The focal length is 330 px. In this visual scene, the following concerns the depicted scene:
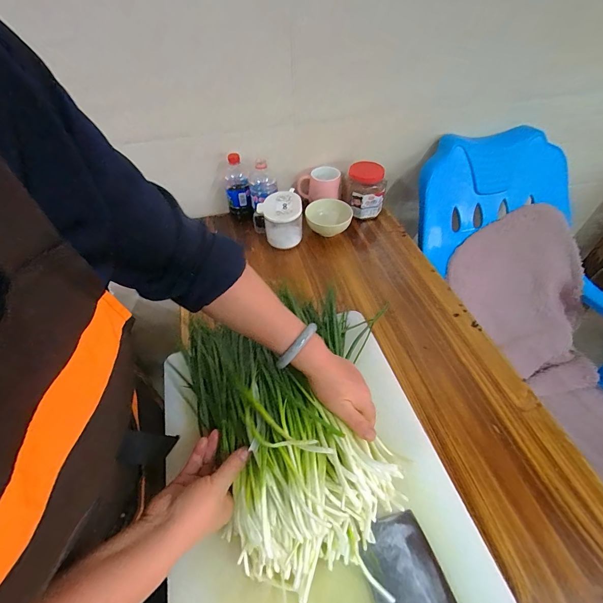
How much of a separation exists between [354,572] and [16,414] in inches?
15.71

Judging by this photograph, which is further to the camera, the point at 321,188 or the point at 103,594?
the point at 321,188

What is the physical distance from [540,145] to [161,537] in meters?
1.250

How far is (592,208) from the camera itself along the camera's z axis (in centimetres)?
136.2

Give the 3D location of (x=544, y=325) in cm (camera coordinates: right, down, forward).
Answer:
(75.8, 7.4, 102.4)

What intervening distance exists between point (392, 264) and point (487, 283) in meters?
0.456

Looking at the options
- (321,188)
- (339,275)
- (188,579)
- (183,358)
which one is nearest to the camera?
(188,579)

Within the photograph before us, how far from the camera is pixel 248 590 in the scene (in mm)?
379

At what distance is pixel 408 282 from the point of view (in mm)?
727

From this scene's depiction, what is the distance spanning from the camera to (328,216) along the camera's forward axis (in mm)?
822

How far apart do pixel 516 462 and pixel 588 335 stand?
4.696ft

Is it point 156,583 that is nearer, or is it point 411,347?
point 156,583

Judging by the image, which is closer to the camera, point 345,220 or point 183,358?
point 183,358

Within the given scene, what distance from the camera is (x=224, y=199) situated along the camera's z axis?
865 millimetres

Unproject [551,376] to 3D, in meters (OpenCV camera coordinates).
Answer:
(0.767, 0.230, 1.005)

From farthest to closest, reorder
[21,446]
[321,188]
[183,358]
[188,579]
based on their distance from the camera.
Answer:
[321,188] > [183,358] > [188,579] > [21,446]

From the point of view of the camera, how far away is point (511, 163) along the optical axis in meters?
0.954

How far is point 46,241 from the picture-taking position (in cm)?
18.0

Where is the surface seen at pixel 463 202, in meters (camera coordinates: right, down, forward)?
(0.498, -0.305, 1.005)

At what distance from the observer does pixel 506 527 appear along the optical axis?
17.28 inches

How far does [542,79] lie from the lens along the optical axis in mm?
848

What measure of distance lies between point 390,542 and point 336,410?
0.173 metres

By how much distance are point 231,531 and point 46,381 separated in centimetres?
33.2
